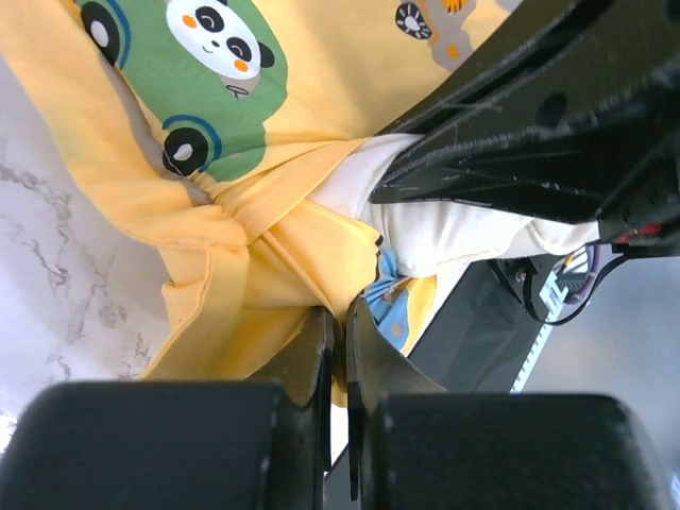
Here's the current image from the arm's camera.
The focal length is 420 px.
Measured in 3D, the distance from point (592,92) to point (624,383) is 55.6 cm.
Comparing point (624,383) and point (653,37), the more distant object is point (624,383).
Seen from the camera, point (608,431) lies at a depth of 3.4 cm.
